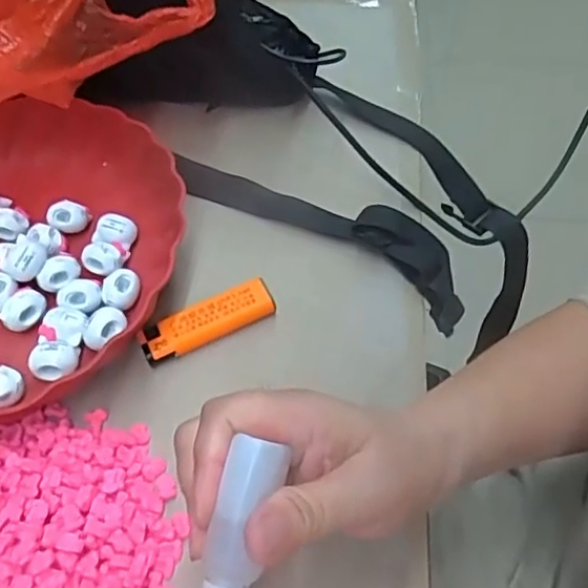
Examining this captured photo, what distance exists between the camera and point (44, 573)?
0.286 meters

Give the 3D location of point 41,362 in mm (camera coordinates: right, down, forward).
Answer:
(-139, 36, 353)

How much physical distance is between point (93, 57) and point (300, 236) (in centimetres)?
17.3

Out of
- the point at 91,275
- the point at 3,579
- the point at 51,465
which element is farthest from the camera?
the point at 91,275

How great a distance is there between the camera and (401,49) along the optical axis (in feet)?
1.918

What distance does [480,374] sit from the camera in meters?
0.335

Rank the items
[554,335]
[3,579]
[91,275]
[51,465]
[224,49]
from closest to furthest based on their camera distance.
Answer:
[3,579] → [51,465] → [554,335] → [91,275] → [224,49]

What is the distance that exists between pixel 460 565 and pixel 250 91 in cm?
36.9

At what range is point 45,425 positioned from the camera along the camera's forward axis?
345 millimetres

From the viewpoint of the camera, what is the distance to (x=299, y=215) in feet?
1.433

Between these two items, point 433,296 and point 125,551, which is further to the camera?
point 433,296

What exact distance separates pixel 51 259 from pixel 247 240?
4.96 inches

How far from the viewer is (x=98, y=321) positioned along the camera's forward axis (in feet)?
1.199

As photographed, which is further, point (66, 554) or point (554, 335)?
point (554, 335)

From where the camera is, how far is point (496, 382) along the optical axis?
1.074ft

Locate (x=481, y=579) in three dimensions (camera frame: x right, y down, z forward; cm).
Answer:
(11.5, 17.2, 40.5)

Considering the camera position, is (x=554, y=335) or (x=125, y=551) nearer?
(x=125, y=551)

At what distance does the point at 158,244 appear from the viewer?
1.338 ft

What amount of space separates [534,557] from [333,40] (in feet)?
1.496

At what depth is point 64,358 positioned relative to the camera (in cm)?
35.7

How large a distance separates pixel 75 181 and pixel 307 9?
0.982ft

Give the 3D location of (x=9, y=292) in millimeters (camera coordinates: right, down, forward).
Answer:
(-172, -3, 384)

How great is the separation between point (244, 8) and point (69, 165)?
175mm
